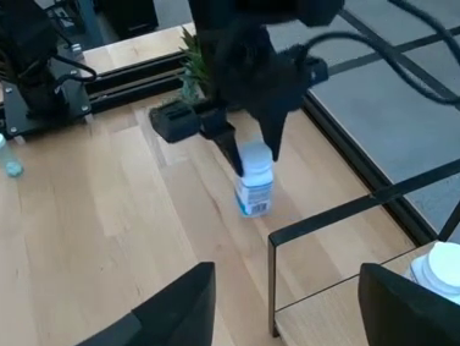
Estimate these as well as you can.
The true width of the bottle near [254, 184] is 1.5 inches.
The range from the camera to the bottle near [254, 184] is 17.5 inches.
